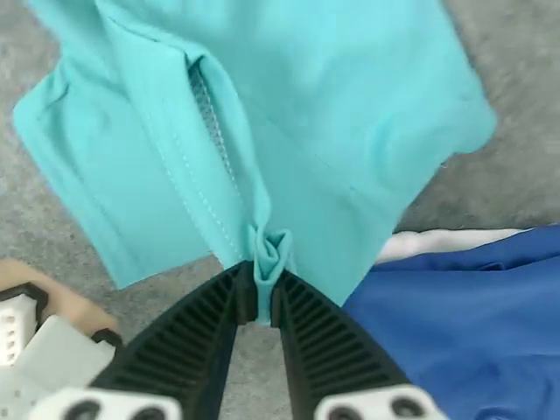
Q: How far is the spot at (32, 350) from me, looking through this camera (centimeters)? A rough figure will do. Use a full sentence.
A: The distance from the camera to the spot at (32, 350) comes out to 23 cm.
Q: Is the spot at (448, 388) or the spot at (353, 240) the nearer one? Answer in a sentence.
A: Of the spot at (448, 388) and the spot at (353, 240), the lower depth value goes to the spot at (353, 240).
Q: What's the length of the vector from the spot at (393, 276) to the spot at (327, 49) (centimeters)? A rough figure will do. Answer in a sentence.
A: The distance from the spot at (393, 276) to the spot at (327, 49) is 13 cm.
Q: In three-dimensional space, how far apart are the spot at (32, 350) and the spot at (381, 23) (centimeters)? A rough figure will do. Answer in a sentence.
A: The spot at (32, 350) and the spot at (381, 23) are 26 cm apart.
Q: How far back from the lens is the spot at (393, 276) (centimeters)? A rough figure will do. Answer in a sentence.
A: Along the camera's viewing axis, the spot at (393, 276) is 23 cm out.
